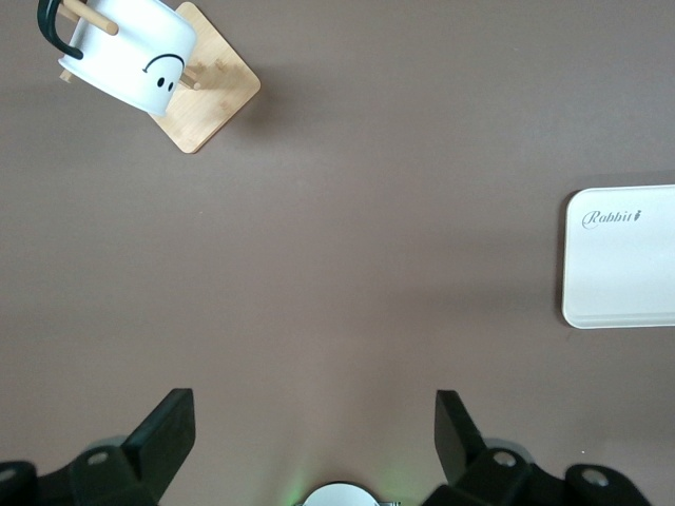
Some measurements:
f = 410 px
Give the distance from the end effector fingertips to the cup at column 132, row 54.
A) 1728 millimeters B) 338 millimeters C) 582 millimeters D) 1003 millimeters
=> B) 338 millimeters
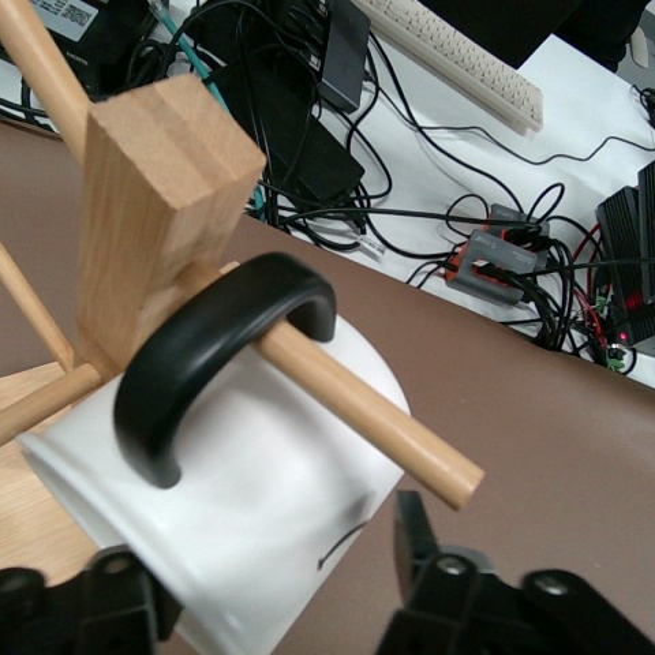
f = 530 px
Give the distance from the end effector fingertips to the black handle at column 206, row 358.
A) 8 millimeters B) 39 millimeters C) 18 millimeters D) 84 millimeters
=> D) 84 millimeters
